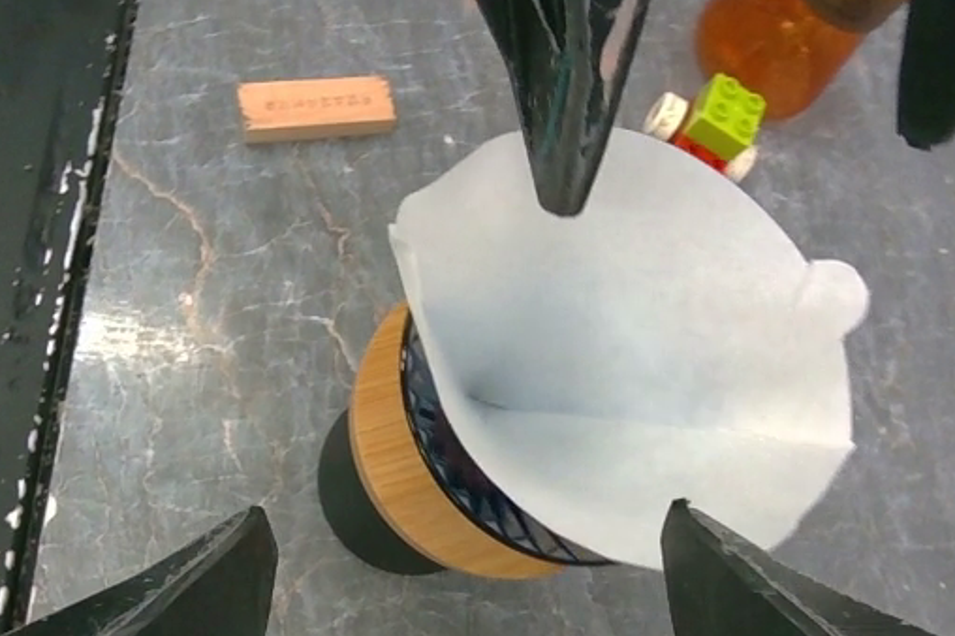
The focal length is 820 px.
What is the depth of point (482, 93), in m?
0.442
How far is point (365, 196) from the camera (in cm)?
41.0
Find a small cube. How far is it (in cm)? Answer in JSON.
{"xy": [726, 111], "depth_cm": 42.9}
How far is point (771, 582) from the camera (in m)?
0.104
